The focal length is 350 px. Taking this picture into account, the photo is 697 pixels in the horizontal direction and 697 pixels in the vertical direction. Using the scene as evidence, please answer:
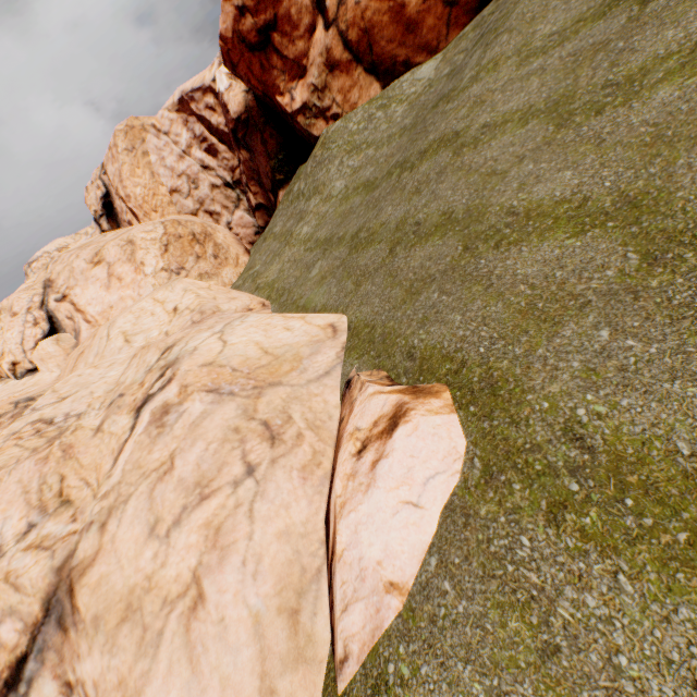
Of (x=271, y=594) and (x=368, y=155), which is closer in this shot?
(x=271, y=594)

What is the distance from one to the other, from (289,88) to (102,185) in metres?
60.4

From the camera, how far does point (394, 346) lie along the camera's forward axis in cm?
665

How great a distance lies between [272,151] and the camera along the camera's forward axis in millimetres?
30250

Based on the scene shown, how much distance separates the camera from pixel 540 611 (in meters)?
2.84

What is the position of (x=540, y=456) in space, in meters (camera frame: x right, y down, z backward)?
(1.94, 1.09, -3.51)

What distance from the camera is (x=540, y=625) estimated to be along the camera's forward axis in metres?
2.79

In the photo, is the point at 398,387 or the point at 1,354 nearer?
the point at 398,387

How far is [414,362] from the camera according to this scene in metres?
5.93

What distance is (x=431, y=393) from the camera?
16.3ft

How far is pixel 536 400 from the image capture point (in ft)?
12.8

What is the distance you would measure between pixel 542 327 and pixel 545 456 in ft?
5.64

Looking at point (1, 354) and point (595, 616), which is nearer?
point (595, 616)

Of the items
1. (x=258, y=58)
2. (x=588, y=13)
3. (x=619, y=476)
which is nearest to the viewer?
(x=619, y=476)

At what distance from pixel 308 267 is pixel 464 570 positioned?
1352cm

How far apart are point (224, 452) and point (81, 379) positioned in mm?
9974

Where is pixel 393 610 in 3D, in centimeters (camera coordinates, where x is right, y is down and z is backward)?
(47, 271, -360)

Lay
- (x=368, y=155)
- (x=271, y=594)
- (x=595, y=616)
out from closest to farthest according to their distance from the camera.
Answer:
(x=595, y=616), (x=271, y=594), (x=368, y=155)

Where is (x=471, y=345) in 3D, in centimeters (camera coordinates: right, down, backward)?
(178, -4, -507)

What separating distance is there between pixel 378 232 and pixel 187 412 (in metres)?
7.42

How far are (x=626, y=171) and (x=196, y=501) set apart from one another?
826 centimetres

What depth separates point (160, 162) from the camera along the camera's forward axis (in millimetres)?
54344

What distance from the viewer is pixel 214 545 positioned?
5.15m
